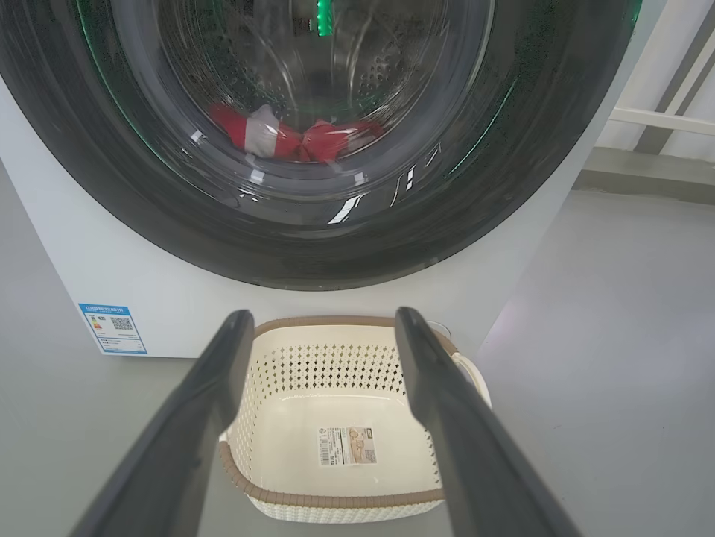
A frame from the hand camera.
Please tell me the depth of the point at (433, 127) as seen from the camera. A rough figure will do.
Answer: About 0.35 m.
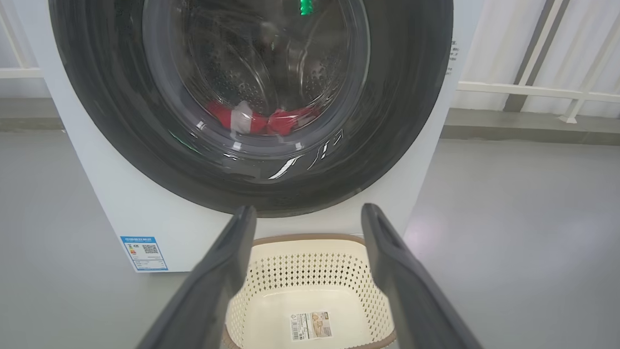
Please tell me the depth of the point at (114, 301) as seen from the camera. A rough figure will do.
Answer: About 0.55 m.
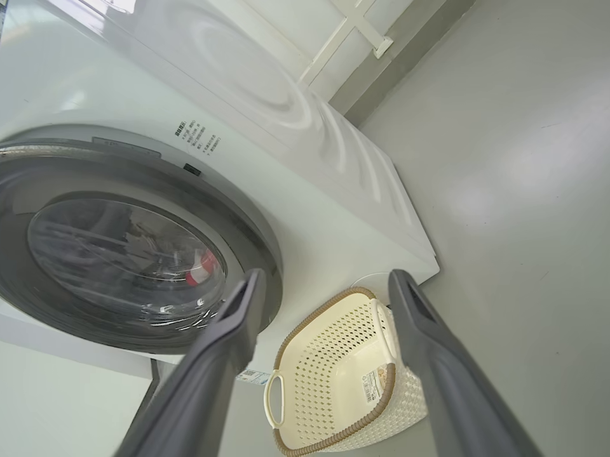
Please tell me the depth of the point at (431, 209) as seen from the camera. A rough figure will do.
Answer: About 0.68 m.
